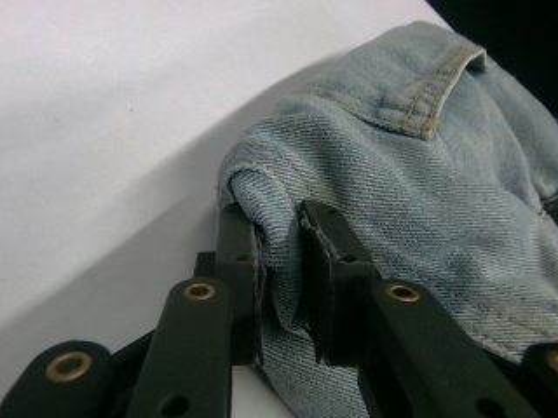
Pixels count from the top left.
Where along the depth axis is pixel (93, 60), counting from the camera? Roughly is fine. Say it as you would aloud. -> five inches
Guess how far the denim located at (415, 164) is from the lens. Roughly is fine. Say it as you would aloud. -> four inches
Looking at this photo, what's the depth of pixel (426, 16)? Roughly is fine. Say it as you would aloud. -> fifteen inches
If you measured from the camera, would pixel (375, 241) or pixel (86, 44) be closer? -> pixel (375, 241)
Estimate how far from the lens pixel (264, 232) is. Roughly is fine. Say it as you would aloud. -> four inches
